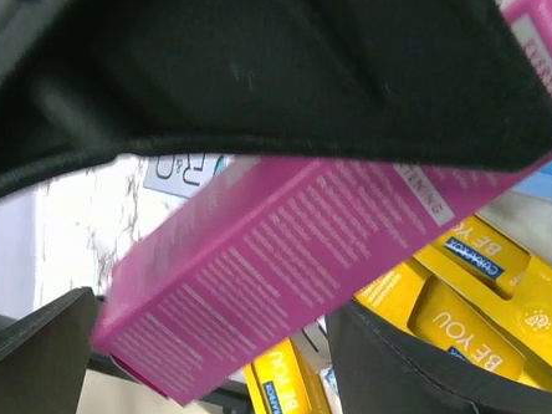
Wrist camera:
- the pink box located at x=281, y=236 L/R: right
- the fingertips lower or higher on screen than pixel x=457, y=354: higher
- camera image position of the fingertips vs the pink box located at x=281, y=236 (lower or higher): lower
